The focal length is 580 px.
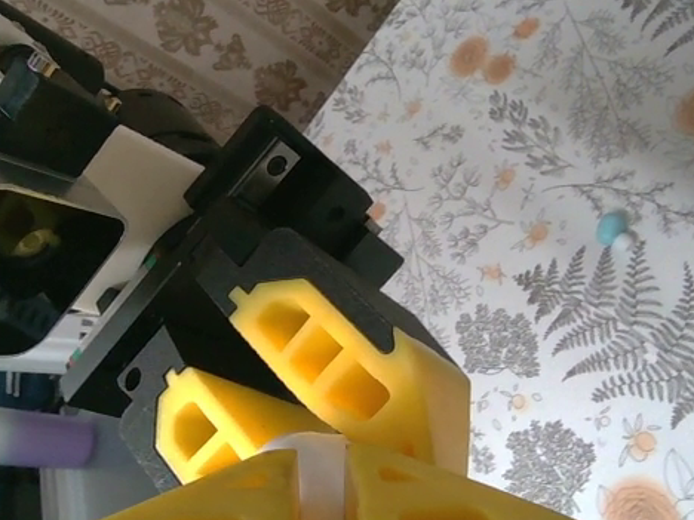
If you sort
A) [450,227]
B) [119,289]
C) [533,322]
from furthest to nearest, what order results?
1. [450,227]
2. [533,322]
3. [119,289]

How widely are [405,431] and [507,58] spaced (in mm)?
453

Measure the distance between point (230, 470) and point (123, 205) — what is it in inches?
3.35

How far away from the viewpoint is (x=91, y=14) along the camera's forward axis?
572 millimetres

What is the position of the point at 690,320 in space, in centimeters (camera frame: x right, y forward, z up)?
(20.0, 34.6, -3.5)

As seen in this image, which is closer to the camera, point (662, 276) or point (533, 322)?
point (662, 276)

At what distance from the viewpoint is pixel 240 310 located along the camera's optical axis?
131 mm

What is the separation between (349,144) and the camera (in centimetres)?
61.1

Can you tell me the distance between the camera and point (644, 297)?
0.367m

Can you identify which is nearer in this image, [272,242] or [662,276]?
[272,242]

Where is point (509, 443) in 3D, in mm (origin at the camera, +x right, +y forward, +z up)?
(109, 397, -124)

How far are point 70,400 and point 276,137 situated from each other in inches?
3.45

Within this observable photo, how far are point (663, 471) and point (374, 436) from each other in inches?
11.33

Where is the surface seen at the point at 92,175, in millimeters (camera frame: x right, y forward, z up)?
(-60, 133, 20)

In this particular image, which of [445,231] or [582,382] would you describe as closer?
[582,382]

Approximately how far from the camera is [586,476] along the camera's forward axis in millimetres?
359

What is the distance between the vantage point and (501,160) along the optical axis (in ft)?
1.547

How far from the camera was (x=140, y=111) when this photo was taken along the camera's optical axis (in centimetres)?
20.8

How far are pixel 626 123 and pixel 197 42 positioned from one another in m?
0.451

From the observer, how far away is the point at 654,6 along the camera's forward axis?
16.50 inches

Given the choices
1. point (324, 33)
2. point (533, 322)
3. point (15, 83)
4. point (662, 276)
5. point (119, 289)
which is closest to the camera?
point (15, 83)

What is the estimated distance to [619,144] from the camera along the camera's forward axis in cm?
40.8

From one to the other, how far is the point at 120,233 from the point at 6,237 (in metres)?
0.025
